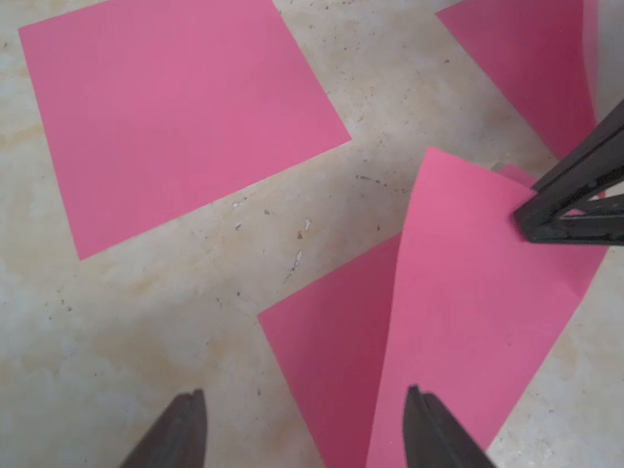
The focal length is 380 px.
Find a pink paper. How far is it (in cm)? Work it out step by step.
Pixel: (183, 100)
Endpoints: (48, 145), (293, 37)
Size in the image = √((293 - 48)² + (145 - 37)²) = 268 px
True size ≈ 18.3 cm
Depth = focal length × true size / size in the image = 380 × 18.3 / 268 = 25.9 cm
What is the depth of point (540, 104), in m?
0.285
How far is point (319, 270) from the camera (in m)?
0.228
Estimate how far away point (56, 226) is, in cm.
22.8
